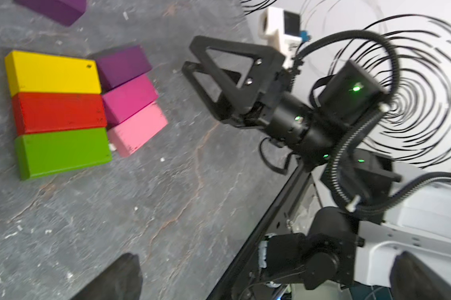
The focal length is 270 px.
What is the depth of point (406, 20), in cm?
54.7
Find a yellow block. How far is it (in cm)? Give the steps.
Pixel: (38, 73)
Endpoints: (52, 55), (53, 92)
Size in pixels = √((53 - 52)² + (92 - 55)²) = 37 px
True size ≈ 3.0 cm
Distance = focal length × true size / size in pixels = 270 × 3.0 / 37 = 21.9 cm
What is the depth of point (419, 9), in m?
0.54
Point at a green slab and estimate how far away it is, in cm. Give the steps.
Pixel: (51, 152)
Endpoints: (59, 132), (67, 170)
Size in pixels = √((67 - 59)² + (170 - 132)²) = 39 px
True size ≈ 2.9 cm
Distance = focal length × true size / size in pixels = 270 × 2.9 / 39 = 20.1 cm
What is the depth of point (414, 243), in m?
0.30
